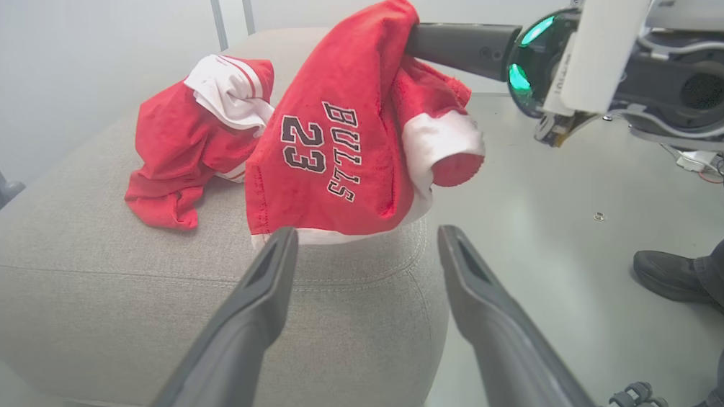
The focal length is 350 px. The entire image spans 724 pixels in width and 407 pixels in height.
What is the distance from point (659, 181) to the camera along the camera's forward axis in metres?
1.05

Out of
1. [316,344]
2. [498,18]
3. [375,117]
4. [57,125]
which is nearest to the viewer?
[375,117]

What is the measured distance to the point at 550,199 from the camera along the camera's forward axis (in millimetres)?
968

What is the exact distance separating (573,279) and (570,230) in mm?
172

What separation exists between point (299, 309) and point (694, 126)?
0.31 meters

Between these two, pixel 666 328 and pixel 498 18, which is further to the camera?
pixel 498 18

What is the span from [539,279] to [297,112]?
2.334 feet

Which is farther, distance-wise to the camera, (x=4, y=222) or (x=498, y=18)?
(x=498, y=18)

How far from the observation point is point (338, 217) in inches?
8.99

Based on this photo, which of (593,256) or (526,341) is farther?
(593,256)

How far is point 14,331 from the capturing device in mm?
372

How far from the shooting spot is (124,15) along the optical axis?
0.93 meters

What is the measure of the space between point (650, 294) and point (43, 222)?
103.4 cm

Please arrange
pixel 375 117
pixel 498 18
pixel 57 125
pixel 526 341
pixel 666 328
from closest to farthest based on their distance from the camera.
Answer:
pixel 526 341 < pixel 375 117 < pixel 666 328 < pixel 57 125 < pixel 498 18

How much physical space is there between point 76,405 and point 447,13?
5.053ft

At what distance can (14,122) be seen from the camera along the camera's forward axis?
67.6 centimetres

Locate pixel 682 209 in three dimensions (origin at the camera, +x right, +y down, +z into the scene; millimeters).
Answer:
(911, 18, 934)

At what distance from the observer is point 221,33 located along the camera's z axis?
1.43 metres

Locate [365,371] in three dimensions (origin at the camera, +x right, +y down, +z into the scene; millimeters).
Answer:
(4, 176, 363)

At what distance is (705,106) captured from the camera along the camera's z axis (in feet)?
0.46

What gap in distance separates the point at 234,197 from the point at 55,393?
361mm

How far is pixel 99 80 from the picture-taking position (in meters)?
0.88

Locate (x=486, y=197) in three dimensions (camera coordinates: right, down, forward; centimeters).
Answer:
(35.3, -1.8, 97.8)
